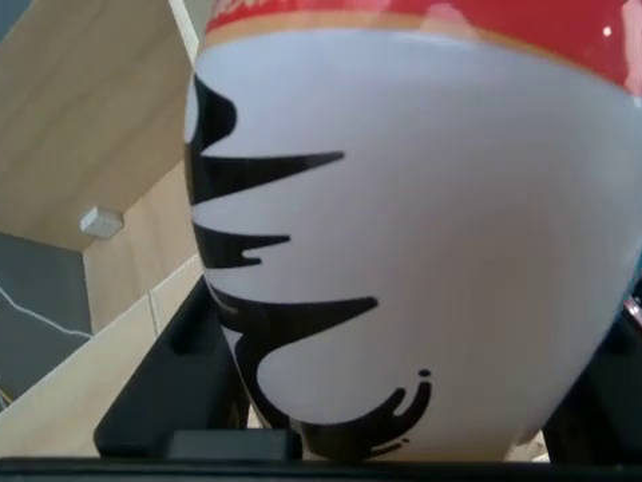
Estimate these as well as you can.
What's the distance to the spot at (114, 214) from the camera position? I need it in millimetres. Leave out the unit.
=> 1322
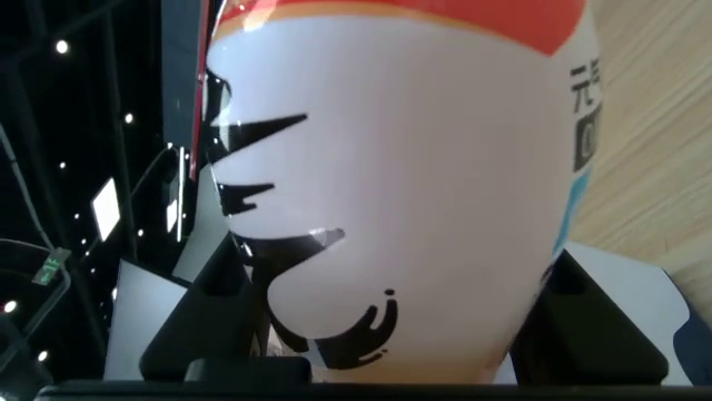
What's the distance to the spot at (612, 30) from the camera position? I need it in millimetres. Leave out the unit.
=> 231
